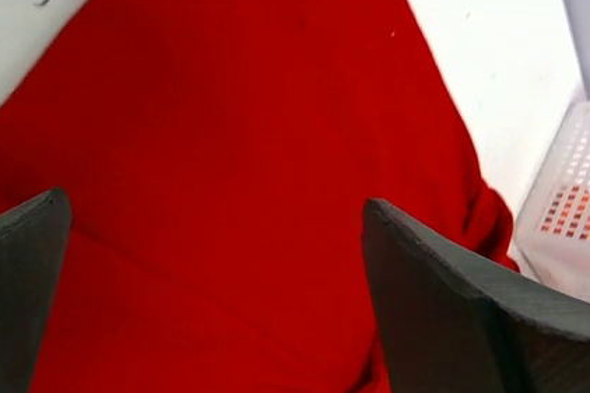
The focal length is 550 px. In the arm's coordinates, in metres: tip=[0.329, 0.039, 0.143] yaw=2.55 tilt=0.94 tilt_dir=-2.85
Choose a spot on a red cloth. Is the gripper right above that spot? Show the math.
Red cloth: pixel (242, 88)
Going straight down, the gripper lands at: (38, 134)
Offset right in the picture ≈ 0.119 m
Offset up in the picture ≈ 0.013 m
Picture right, in the arm's axes = (cos(yaw), sin(yaw)) = (cos(2.55), sin(2.55)) = (-0.830, 0.558)
Picture up, in the arm's axes = (-sin(yaw), cos(yaw)) = (-0.558, -0.830)
Move = offset right × picture right + offset up × picture up = 0.119 × (-0.830, 0.558) + 0.013 × (-0.558, -0.830) = (-0.106, 0.056) m
Target = tip + move = (0.329, 0.039) + (-0.106, 0.056) = (0.223, 0.095) m
Distance to move = √((-0.106)² + 0.056²) = 0.120 m
Lined up (within 0.02 m)? 0.120 ≥ 0.02, so no
